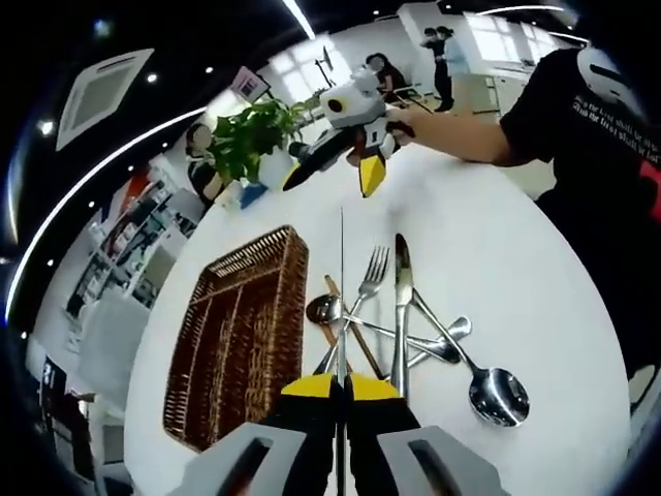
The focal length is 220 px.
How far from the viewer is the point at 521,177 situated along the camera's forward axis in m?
0.26

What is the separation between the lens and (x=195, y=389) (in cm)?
22.8

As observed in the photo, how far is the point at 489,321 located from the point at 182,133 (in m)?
5.95

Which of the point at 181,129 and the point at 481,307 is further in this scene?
the point at 181,129

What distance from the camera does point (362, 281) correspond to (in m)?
0.27

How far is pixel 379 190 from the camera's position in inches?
15.25

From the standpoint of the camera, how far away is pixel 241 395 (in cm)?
22.1

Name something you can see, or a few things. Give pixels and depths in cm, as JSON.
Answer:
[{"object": "fork", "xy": [372, 272], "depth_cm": 27.1}, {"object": "table knife", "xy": [402, 295], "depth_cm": 23.2}, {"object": "white table", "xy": [495, 258], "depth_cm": 20.7}, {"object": "brown wicker tray", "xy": [243, 341], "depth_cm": 26.3}, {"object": "thin straight knife", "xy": [342, 269], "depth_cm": 29.5}, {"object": "potted green plant", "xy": [248, 140], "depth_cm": 50.6}]

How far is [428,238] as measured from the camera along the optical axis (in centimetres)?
26.9

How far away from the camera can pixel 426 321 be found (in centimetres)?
20.4

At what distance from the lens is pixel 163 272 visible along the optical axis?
7.187ft

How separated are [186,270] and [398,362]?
30.21 inches

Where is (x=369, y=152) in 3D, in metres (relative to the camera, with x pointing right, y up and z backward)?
(0.029, 0.130, -0.219)

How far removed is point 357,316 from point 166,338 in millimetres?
554

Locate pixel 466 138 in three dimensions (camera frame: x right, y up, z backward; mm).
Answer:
(217, 228, -290)

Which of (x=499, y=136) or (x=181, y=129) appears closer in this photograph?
(x=499, y=136)

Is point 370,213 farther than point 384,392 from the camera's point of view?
Yes

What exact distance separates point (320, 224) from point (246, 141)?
0.39 m
